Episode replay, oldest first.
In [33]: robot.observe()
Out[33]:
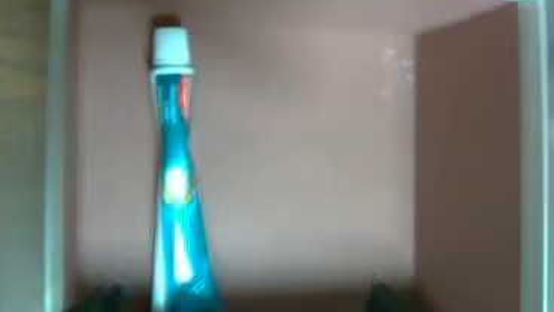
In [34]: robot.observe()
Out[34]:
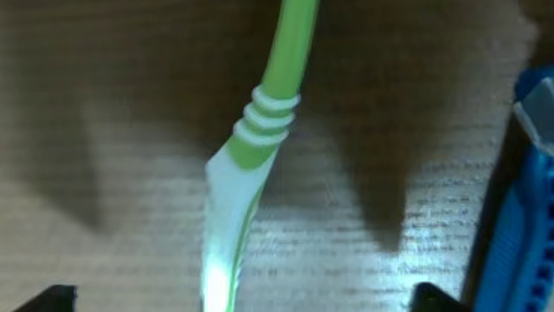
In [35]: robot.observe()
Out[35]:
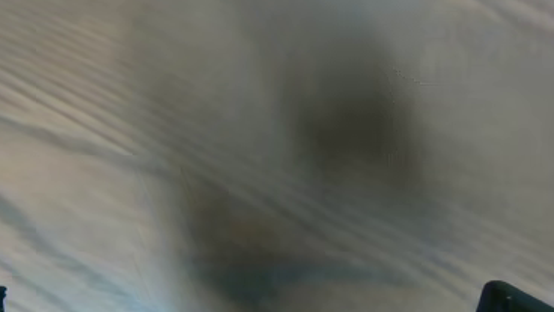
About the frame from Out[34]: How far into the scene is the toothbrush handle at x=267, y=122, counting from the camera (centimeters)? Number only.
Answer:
8.6
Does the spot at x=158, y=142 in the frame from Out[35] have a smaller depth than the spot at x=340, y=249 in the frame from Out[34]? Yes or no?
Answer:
No.
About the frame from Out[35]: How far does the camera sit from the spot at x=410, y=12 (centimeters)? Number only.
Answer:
32.1
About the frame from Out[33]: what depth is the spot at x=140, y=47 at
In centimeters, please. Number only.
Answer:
24.6
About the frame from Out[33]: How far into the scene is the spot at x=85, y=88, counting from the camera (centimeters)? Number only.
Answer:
23.9
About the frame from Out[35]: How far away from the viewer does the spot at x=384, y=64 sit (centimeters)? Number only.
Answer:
30.8
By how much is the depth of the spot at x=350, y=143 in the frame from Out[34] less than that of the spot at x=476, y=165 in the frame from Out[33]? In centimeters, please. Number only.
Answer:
15.0
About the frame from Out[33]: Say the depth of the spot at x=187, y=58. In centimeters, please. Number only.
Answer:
24.4
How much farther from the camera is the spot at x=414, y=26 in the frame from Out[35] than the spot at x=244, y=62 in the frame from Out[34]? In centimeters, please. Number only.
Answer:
23.2
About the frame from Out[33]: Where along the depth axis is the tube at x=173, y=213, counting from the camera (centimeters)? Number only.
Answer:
24.8
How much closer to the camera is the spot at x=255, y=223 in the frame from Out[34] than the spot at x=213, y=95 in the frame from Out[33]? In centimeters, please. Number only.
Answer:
15.6
